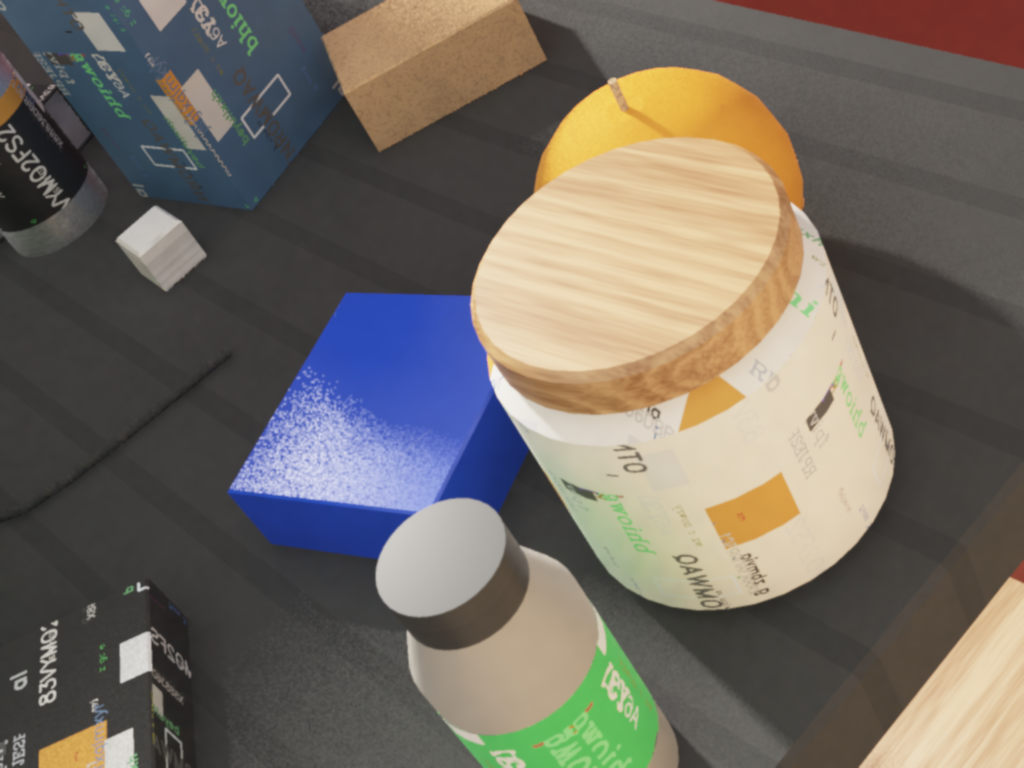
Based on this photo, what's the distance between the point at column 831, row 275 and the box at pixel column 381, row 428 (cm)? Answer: 15.1
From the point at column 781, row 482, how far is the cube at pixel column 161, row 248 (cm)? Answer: 31.2
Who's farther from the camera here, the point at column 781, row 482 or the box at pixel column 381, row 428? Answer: box at pixel column 381, row 428
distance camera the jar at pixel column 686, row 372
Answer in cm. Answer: 34.7
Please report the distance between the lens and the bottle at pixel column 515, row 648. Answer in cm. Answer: 33.2
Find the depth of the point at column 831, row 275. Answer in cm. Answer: 37.5
